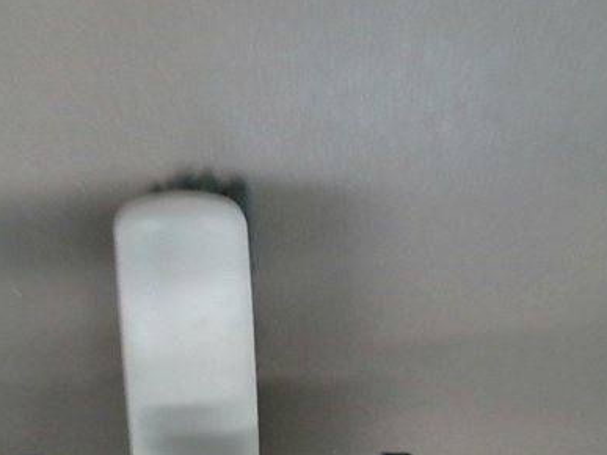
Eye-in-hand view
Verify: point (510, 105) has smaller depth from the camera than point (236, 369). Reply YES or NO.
NO
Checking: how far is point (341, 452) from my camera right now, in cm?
22.9
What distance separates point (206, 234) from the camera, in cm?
18.1
